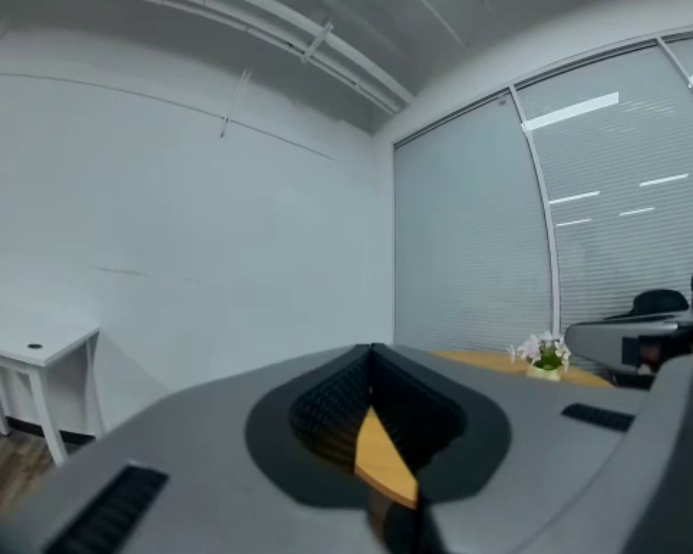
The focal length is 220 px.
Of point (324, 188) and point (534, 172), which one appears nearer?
point (534, 172)

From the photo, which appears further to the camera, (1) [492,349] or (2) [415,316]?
(2) [415,316]

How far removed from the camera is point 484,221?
1.061 meters

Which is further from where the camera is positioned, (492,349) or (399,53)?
(399,53)

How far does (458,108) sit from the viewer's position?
1103mm

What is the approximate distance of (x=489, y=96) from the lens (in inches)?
36.48

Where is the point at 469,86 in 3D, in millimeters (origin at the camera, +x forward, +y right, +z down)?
(1028, 869, -1336)

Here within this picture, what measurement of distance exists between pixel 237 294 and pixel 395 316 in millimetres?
1055

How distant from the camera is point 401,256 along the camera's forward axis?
5.082 feet

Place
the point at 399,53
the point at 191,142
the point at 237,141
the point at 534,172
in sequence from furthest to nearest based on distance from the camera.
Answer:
1. the point at 399,53
2. the point at 237,141
3. the point at 191,142
4. the point at 534,172

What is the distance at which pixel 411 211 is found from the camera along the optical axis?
58.37 inches

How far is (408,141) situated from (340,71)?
0.778 metres

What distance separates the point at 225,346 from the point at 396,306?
3.698 ft

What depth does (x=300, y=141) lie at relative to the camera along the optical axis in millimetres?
1397

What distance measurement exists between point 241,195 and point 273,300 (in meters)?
0.657

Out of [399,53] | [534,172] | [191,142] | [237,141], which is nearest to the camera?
[534,172]

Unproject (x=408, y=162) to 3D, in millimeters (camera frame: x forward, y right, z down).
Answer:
(1510, 483, -899)

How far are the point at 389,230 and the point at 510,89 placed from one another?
1.315 m

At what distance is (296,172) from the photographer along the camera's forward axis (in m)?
1.384

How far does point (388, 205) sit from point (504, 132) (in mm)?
991

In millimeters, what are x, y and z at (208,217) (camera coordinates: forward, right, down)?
(1084, -776, -308)

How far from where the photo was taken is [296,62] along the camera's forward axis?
4.385 ft

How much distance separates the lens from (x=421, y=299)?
1395mm
